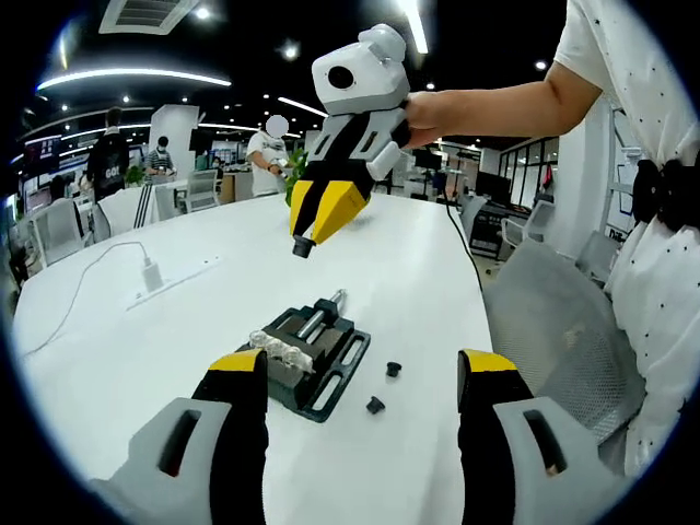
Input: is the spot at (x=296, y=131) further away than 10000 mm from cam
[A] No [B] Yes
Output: A
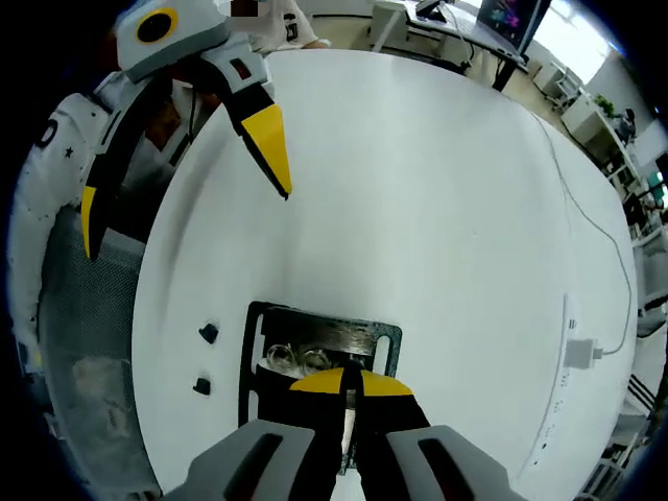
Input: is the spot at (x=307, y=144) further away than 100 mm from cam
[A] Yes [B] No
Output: A
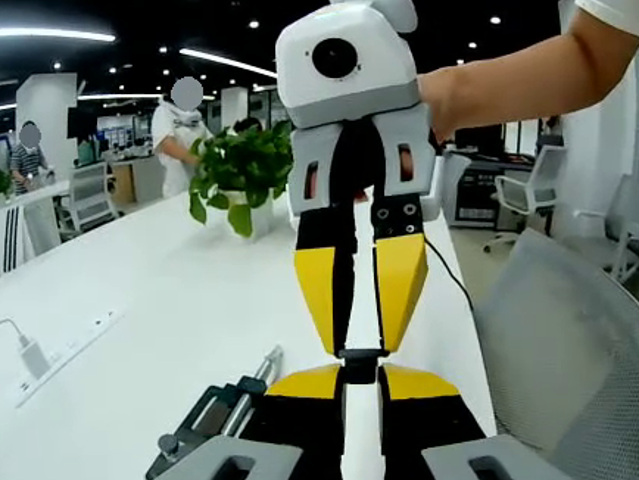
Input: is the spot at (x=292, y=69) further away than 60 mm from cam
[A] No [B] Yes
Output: B
